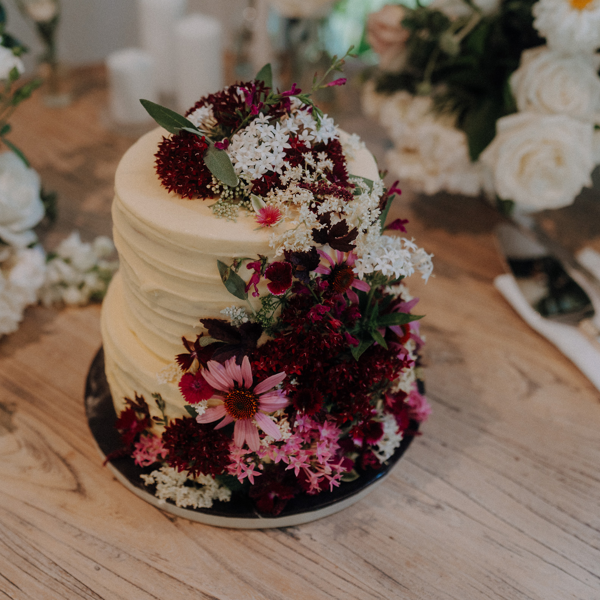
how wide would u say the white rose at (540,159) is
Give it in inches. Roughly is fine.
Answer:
Roughly 3 inches.
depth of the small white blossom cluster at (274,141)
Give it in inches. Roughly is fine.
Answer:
Roughly 19 inches.
